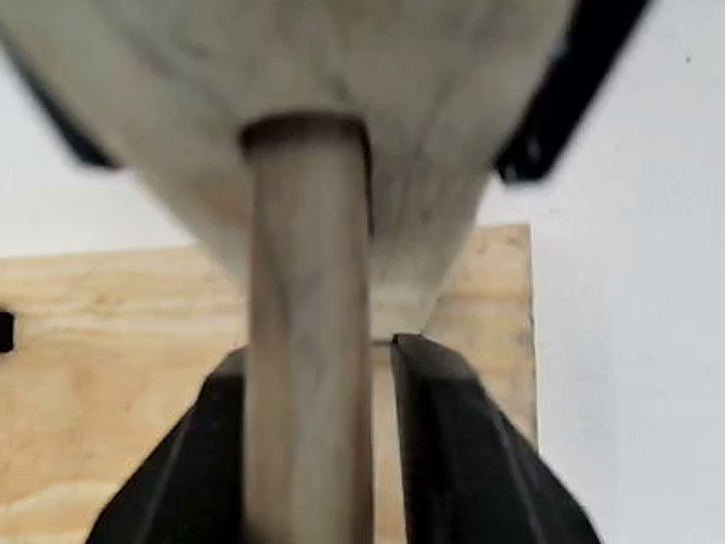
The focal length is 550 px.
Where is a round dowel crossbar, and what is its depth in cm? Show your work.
Pixel: (307, 234)
Edge pixels: (246, 405), (370, 403)
Apparent size = √((370 − 246)² + (405 − 403)²) = 124 px
True size ≈ 1.3 cm
Distance from the camera = focal length × true size / apparent size = 550 × 1.3 / 124 = 5.8 cm
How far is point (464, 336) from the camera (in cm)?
16.9
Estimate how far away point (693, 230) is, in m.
0.17
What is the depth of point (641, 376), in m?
0.17
